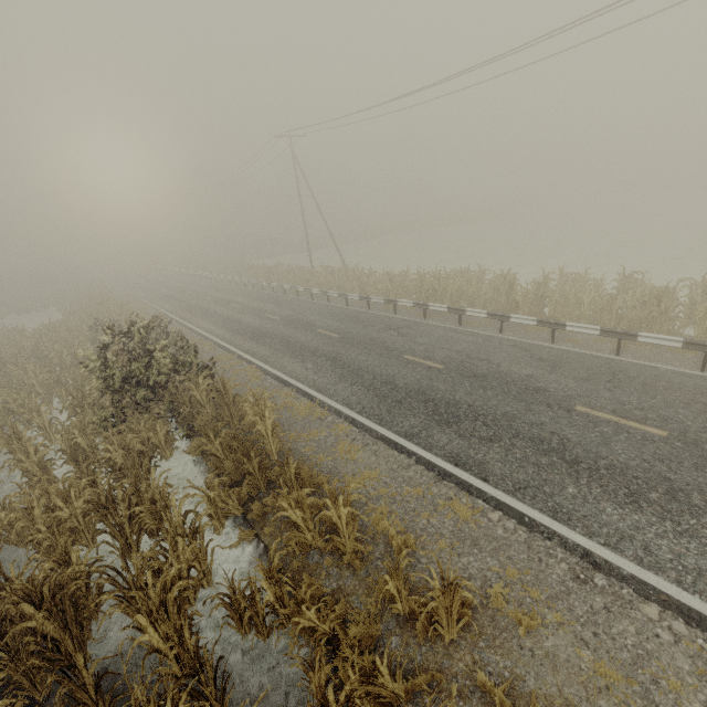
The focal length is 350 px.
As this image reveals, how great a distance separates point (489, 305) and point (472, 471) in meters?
11.9

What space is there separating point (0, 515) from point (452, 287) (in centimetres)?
1767

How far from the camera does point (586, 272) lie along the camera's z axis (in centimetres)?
1661

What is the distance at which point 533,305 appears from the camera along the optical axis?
52.7ft

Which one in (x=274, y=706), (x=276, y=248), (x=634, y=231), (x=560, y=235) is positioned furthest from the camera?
(x=276, y=248)

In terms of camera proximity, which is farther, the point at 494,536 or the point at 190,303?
the point at 190,303

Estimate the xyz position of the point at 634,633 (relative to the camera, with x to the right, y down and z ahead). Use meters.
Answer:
(3.74, 3.72, 4.70)

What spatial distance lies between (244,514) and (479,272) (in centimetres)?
1838

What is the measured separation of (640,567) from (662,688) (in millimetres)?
1497

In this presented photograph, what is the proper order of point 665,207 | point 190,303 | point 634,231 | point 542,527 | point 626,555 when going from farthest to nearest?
point 665,207 → point 634,231 → point 190,303 → point 542,527 → point 626,555

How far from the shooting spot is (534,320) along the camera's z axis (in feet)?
42.5

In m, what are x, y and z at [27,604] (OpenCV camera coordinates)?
(-4.55, 3.50, 4.92)

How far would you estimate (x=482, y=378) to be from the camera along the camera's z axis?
10844 millimetres

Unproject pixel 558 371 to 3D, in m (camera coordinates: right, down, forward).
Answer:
(6.14, 0.55, 10.59)

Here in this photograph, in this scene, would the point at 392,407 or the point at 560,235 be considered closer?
the point at 392,407

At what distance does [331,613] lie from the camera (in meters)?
5.29

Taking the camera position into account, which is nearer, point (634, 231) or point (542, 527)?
point (542, 527)

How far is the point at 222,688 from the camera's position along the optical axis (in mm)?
4664

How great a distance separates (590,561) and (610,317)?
34.5 feet

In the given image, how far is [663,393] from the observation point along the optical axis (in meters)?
8.88

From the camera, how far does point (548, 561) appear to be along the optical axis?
573 centimetres
